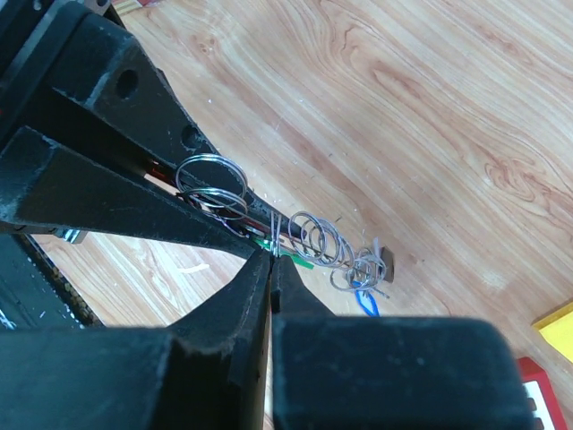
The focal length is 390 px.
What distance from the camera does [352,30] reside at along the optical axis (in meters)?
0.342

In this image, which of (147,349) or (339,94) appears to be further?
(339,94)

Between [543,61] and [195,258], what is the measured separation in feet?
1.133

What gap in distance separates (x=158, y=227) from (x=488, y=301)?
0.287 metres

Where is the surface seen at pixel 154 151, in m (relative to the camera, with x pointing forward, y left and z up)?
(0.117, 0.040, 0.019)

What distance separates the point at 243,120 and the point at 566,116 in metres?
0.271

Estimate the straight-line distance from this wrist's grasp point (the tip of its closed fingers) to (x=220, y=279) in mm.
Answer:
225

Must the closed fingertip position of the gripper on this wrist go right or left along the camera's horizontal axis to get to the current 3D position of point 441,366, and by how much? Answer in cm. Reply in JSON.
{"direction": "right", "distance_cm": 1.8}

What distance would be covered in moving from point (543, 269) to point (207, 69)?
1.127 feet

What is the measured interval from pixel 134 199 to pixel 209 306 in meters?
0.046

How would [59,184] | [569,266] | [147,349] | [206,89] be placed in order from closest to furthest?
[147,349] < [59,184] < [569,266] < [206,89]

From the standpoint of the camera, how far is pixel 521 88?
0.311 metres

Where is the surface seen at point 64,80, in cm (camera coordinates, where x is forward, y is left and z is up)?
(8.9, 5.2, 3.1)

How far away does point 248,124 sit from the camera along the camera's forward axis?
1.181 ft

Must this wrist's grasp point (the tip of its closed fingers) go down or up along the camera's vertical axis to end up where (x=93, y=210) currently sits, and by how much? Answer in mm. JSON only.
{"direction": "up", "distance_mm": 18}

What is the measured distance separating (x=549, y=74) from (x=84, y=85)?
1.148 feet

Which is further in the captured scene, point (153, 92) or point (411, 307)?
point (411, 307)

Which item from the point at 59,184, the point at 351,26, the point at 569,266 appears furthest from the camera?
the point at 351,26

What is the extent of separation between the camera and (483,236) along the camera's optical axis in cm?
31.5

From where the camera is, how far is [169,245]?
0.373m

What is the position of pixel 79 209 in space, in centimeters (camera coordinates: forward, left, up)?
(10.1, 5.5, 0.2)

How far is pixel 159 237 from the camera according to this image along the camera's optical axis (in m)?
0.130

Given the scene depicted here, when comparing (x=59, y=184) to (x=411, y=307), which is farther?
(x=411, y=307)

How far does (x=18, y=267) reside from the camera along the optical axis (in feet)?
1.349

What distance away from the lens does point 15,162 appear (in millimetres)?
86

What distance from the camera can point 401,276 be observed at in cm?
32.8

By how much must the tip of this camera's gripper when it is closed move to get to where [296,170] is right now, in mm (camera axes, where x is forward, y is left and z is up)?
(200, -15, 57)
